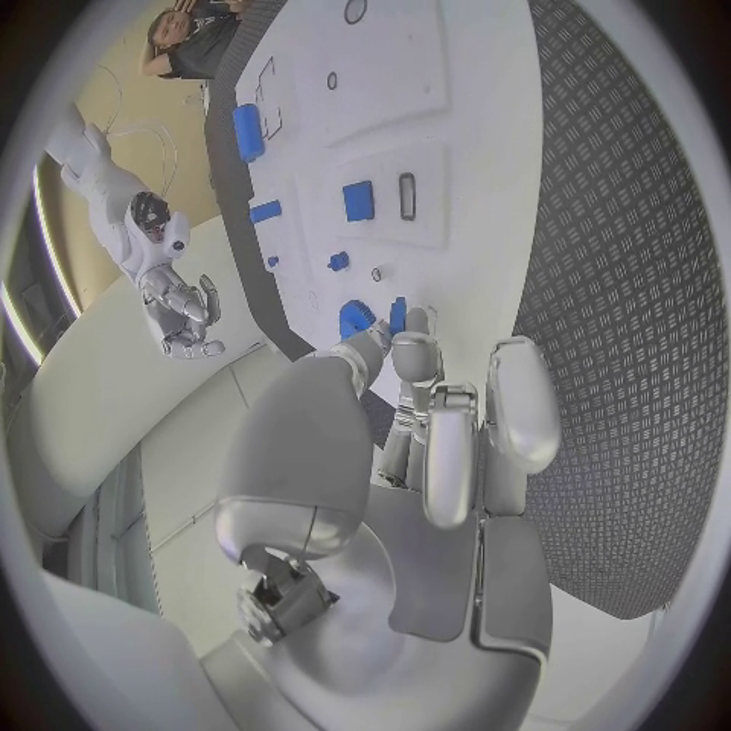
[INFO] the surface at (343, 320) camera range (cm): 21.9
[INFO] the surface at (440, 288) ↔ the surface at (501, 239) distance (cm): 5.1
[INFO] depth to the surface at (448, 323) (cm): 14.4
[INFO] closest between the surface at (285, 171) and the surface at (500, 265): surface at (500, 265)
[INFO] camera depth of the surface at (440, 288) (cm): 13.5
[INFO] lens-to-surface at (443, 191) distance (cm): 9.6
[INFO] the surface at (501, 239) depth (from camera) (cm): 9.1
